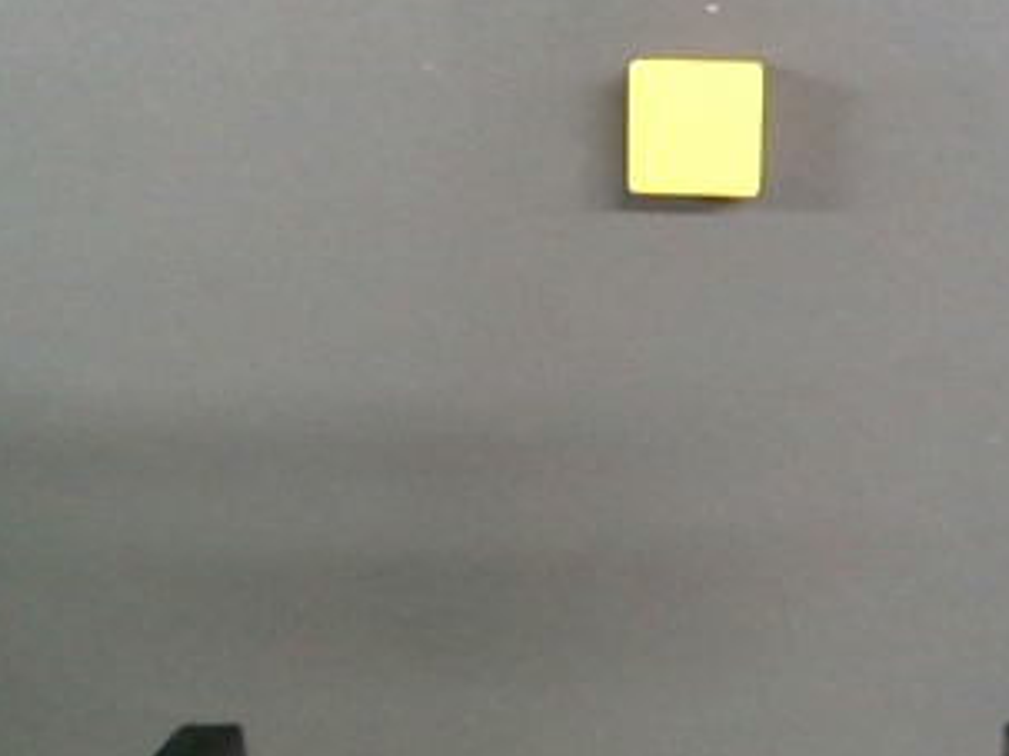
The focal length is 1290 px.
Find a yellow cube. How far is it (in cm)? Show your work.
Location: (694, 111)
Edges: (627, 129), (760, 129)
Size in the image = 760 - 627 = 133 px
Physical size ≈ 5.0 cm
Depth = focal length × physical size / size in the image = 1290 × 5.0 / 133 = 48.5 cm
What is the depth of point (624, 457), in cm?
56.2
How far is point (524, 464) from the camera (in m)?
0.57
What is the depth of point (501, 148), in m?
0.54
